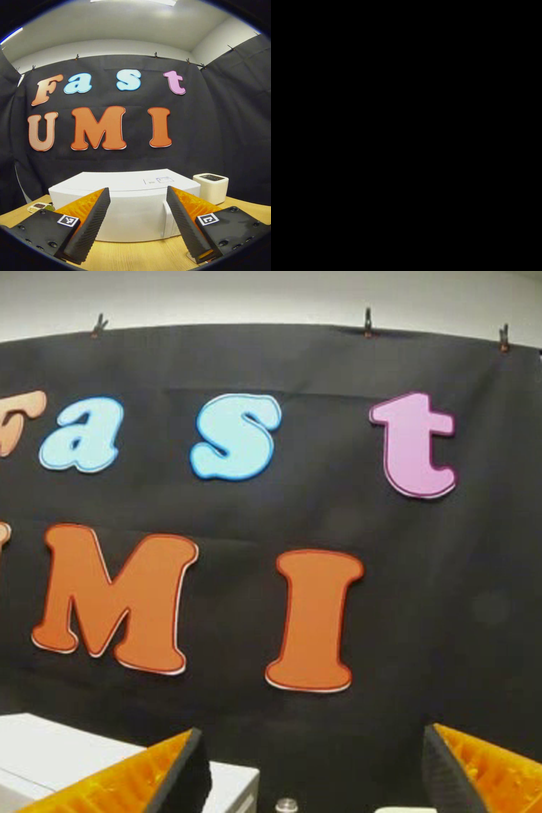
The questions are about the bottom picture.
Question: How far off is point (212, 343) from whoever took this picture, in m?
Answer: 1.062 m

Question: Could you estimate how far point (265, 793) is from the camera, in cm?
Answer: 74.2 cm

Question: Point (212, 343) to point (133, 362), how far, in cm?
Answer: 21.2 cm

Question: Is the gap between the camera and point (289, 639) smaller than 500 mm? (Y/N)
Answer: N

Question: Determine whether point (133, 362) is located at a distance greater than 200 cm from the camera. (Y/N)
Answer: N

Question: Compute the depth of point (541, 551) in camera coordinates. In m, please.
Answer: 0.806 m

